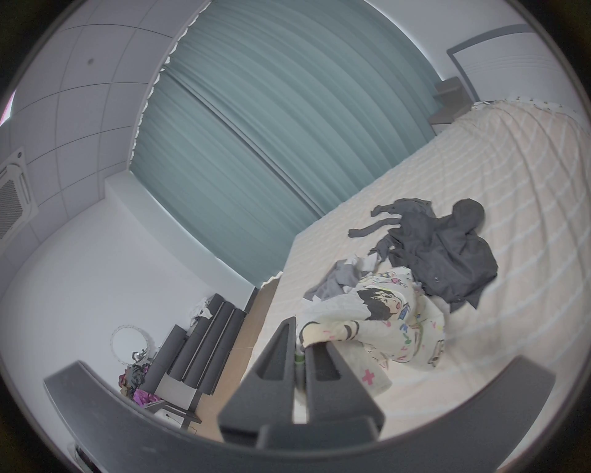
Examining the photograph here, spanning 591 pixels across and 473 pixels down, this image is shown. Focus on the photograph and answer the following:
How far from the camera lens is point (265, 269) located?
2.215 meters

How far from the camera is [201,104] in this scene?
1.127m

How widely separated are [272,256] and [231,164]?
1213 millimetres

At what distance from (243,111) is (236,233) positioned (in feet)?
4.453

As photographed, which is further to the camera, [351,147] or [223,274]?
[223,274]

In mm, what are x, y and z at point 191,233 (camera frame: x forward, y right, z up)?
(2082, -1518, 39)

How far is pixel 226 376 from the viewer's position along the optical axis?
1315 millimetres

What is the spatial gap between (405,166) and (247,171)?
1.345 m

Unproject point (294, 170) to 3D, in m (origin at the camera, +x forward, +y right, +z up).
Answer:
(1.398, -0.005, 0.602)

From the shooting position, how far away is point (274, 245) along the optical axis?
194.4 centimetres

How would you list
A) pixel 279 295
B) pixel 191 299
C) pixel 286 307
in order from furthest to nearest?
pixel 191 299, pixel 279 295, pixel 286 307

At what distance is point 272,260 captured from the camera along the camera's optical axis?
2102mm

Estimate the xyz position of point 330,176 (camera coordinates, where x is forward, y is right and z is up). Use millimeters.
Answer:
(1375, 316, 542)

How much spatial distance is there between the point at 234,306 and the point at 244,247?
2.809 feet

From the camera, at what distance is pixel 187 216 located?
1.919m

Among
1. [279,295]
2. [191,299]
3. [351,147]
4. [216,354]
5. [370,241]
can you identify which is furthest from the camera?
[191,299]

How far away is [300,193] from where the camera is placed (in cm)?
148.3

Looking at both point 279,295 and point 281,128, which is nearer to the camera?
point 279,295

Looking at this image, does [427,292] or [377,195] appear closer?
[427,292]

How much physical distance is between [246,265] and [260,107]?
1912mm

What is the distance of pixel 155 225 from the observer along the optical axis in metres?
1.732

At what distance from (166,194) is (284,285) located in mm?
2079

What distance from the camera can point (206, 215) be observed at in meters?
1.860
